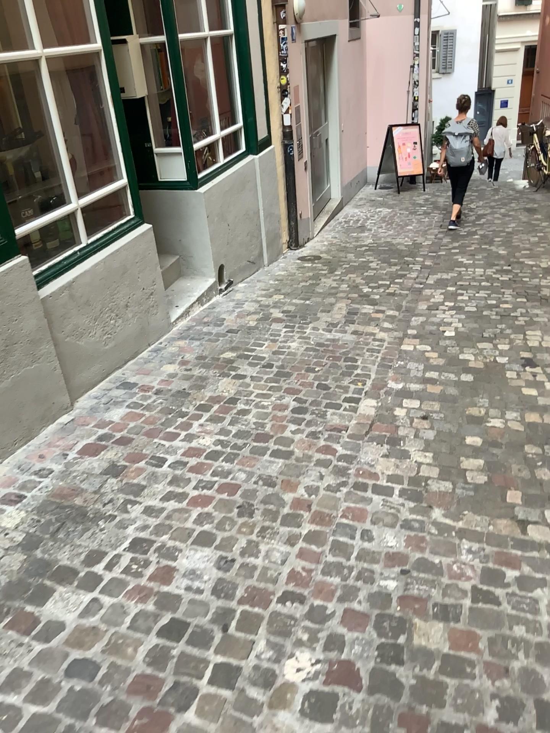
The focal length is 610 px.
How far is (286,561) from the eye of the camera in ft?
6.98

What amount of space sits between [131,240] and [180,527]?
6.78 ft

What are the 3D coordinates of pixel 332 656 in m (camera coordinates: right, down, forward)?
(0.17, 0.86, 1.75)

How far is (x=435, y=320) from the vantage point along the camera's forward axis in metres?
4.32

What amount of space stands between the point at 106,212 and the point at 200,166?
1.40 meters

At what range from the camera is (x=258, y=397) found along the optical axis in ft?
10.8

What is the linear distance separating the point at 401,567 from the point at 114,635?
0.95 metres

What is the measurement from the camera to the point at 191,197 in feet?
15.7

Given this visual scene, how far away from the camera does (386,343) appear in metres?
3.96

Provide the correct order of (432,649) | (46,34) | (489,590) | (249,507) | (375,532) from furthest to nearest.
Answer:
(46,34) > (249,507) > (375,532) > (489,590) > (432,649)

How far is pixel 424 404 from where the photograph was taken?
318 centimetres

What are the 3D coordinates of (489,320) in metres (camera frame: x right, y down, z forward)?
(1.52, -0.27, 4.28)

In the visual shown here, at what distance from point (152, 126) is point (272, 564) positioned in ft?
11.8

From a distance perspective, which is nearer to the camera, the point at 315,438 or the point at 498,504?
the point at 498,504

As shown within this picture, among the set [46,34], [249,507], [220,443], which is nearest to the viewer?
[249,507]

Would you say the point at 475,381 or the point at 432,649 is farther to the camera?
the point at 475,381

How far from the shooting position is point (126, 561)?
6.98ft

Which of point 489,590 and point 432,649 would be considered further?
point 489,590

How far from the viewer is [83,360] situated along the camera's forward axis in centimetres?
328

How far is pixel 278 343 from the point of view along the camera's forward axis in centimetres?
400

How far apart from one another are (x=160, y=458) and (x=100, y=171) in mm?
1857

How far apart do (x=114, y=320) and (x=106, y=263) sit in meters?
0.34

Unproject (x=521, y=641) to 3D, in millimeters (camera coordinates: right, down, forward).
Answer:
(718, 821, 1768)
